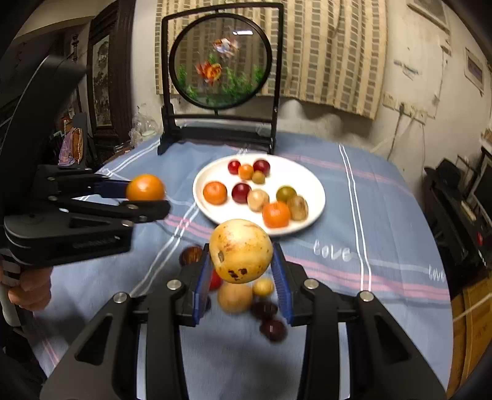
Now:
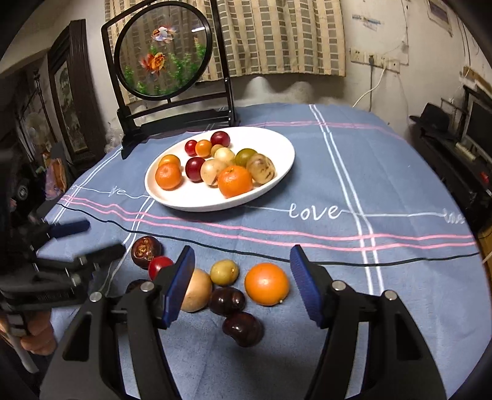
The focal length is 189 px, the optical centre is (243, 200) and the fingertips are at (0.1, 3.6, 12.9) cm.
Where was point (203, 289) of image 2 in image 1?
[247, 297]
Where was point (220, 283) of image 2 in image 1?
[259, 295]
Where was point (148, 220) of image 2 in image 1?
[192, 229]
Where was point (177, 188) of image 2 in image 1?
[221, 205]
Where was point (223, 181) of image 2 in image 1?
[269, 213]
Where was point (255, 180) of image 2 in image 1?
[292, 216]
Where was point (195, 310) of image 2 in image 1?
[237, 312]
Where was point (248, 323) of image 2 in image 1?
[279, 327]
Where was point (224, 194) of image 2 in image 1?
[267, 223]
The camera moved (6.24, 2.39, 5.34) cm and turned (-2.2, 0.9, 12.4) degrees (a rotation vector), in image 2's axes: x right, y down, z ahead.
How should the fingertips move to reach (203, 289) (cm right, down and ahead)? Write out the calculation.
In image 1: (247, 297)
Lens distortion: too large to triangulate
Depth ≈ 15.1 cm
Right of the camera ≈ -3.5 cm
Down from the camera ≈ 7.8 cm
Offset = (right, down, depth) − fingertips = (-3.5, 7.8, 15.1) − (0.1, 3.6, 12.9) = (-3.6, 4.2, 2.2) cm
Between the fingers? no
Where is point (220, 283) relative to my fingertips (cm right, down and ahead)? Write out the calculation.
In image 1: (259, 295)
Lens distortion: too large to triangulate
Depth ≈ 16.3 cm
Right of the camera ≈ -2.1 cm
Down from the camera ≈ 7.7 cm
Offset = (right, down, depth) − fingertips = (-2.1, 7.7, 16.3) − (0.1, 3.6, 12.9) = (-2.2, 4.1, 3.4) cm
Between the fingers? no
